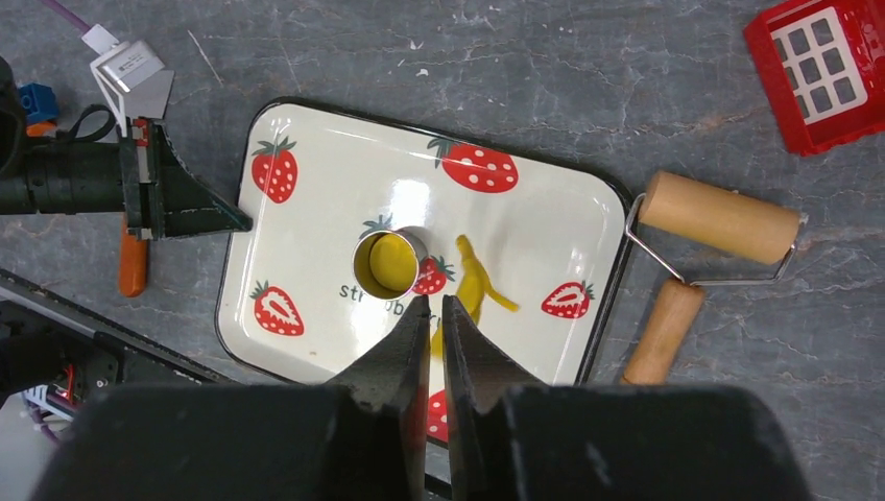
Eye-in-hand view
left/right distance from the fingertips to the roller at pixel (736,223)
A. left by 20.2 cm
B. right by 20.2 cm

B.

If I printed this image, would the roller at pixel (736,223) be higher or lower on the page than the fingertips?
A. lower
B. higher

B.

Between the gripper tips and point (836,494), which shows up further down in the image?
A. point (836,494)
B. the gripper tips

A.

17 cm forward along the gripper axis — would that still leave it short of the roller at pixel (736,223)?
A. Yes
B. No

B.

